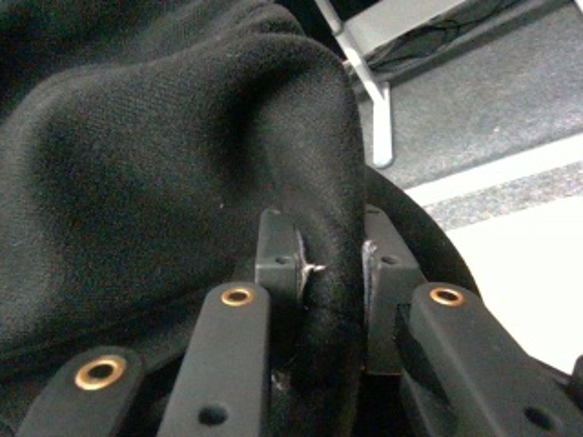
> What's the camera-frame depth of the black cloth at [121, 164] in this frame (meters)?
0.117
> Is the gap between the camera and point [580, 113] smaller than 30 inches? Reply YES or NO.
NO
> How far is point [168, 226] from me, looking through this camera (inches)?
4.9
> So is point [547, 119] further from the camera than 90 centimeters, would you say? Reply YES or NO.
YES
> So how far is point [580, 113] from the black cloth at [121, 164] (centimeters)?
147.7
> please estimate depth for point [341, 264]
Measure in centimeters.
8.7
